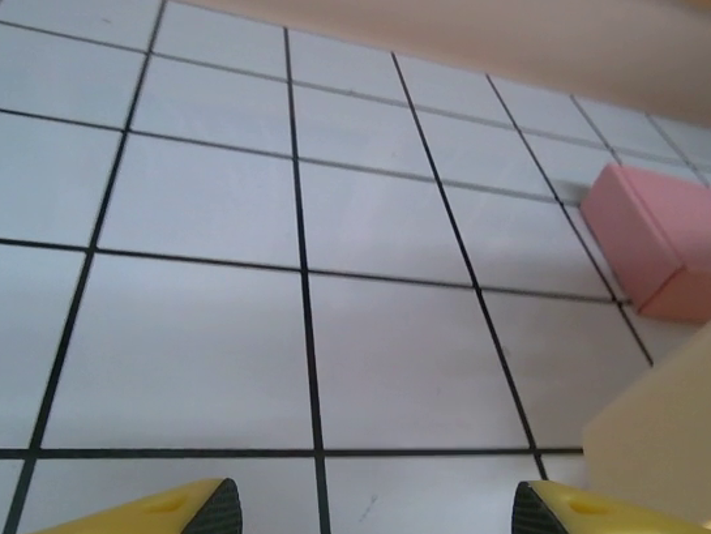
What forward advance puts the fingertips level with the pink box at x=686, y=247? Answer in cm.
Approximately 22.7 centimetres.

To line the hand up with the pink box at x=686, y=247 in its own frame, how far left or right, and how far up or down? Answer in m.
Move 0.189 metres to the right and 0.028 metres down.

